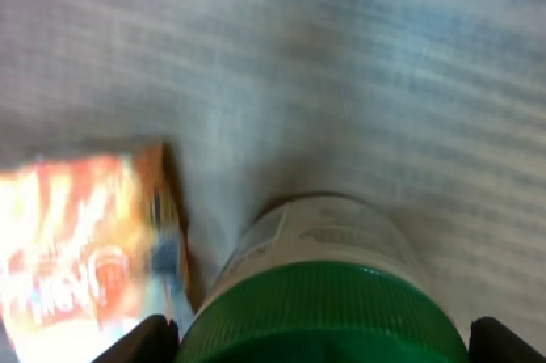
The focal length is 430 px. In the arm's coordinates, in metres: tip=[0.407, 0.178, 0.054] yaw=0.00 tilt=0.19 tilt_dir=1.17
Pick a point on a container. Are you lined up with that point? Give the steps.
Container: pixel (322, 342)
Spot straight below the gripper: (323, 240)
Error right in the picture ≈ -0.004 m
Error up in the picture ≈ 0.018 m, after correcting for the viewing angle (in raw pixels, the point is below the landing spot)
Picture right, in the arm's axes = (cos(yaw), sin(yaw)) = (cos(0.00), sin(0.00)) = (1.000, 0.000)
Picture up, in the arm's axes = (-sin(yaw), cos(yaw)) = (0.000, 1.000)
Move = error right × picture right + error up × picture up = -0.004 × (1.000, 0.000) + 0.018 × (0.000, 1.000) = (-0.004, 0.018) m
Target = tip + move = (0.407, 0.178) + (-0.004, 0.018) = (0.403, 0.196) m
Length of the move = √((-0.004)² + 0.018²) = 0.018 m
Lined up (within 0.02 m)? 0.018 < 0.02, so yes
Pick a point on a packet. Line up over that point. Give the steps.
Packet: pixel (71, 219)
Spot straight below the gripper: (323, 240)
Error right in the picture ≈ -0.071 m
Error up in the picture ≈ 0.018 m
Picture right, in the arm's axes = (cos(yaw), sin(yaw)) = (cos(0.00), sin(0.00)) = (1.000, 0.000)
Picture up, in the arm's axes = (-sin(yaw), cos(yaw)) = (0.000, 1.000)
Move = error right × picture right + error up × picture up = -0.071 × (1.000, 0.000) + 0.018 × (0.000, 1.000) = (-0.071, 0.018) m
Target = tip + move = (0.407, 0.178) + (-0.071, 0.018) = (0.336, 0.196) m
Length of the move = √((-0.071)² + 0.018²) = 0.073 m
Lined up to begin with (within 0.02 m)? 0.073 ≥ 0.02, so no
